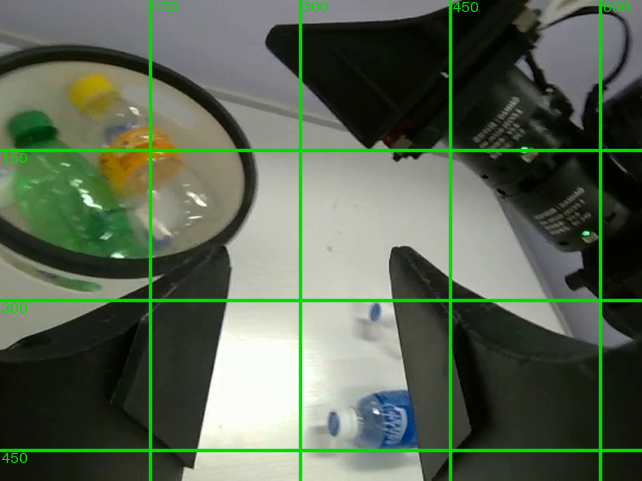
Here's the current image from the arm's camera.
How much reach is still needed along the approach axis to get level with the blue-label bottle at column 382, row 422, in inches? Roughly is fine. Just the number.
2
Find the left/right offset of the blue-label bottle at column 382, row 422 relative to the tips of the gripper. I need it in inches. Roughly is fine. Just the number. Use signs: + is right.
3
